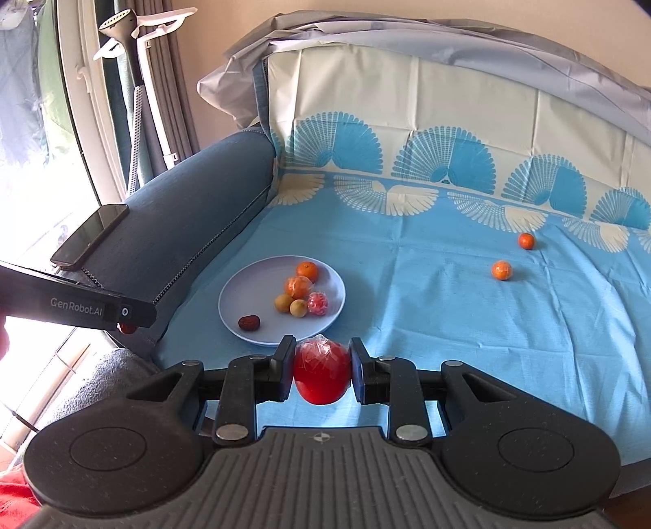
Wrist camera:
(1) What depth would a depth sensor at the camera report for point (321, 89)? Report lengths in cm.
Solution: 69.7
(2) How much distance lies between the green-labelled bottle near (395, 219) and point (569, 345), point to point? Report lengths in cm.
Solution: no green-labelled bottle in this image
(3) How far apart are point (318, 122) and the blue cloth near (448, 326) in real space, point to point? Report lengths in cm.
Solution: 60.5
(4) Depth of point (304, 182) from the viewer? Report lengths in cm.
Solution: 80.8
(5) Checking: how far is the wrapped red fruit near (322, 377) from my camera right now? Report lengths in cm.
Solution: 11.6
